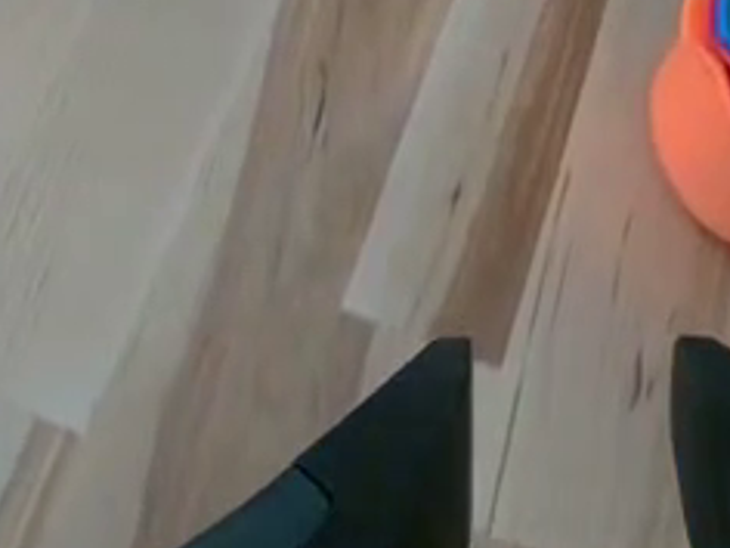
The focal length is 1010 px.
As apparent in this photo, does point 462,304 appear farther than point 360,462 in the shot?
Yes

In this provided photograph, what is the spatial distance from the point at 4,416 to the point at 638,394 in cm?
15.5

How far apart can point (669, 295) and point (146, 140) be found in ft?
0.476

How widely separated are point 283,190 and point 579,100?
90 millimetres

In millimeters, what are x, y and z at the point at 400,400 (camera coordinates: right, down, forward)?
(3, 11, 89)

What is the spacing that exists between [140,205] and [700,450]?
185mm

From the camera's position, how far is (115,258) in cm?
25.0

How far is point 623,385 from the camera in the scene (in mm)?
263

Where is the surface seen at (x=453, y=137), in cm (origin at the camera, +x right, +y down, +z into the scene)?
(2.5, -3.7, 27.3)

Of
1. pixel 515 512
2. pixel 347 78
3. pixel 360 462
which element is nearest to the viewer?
pixel 360 462

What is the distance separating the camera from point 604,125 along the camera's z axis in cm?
28.2

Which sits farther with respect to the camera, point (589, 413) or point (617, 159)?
point (617, 159)

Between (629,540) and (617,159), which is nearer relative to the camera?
(629,540)

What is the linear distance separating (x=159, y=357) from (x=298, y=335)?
0.108ft

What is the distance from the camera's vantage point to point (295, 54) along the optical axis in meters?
0.272

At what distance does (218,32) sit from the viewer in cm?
27.0

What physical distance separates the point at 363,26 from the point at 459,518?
0.206 meters

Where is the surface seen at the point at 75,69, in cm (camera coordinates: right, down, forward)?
(-7.2, -5.2, 26.0)

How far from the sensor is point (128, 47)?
0.264 meters

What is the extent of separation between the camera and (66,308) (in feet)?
0.806

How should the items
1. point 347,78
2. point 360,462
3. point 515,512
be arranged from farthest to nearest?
point 347,78
point 515,512
point 360,462

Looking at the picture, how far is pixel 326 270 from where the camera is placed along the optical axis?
25.8 centimetres

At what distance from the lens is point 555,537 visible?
0.819 ft
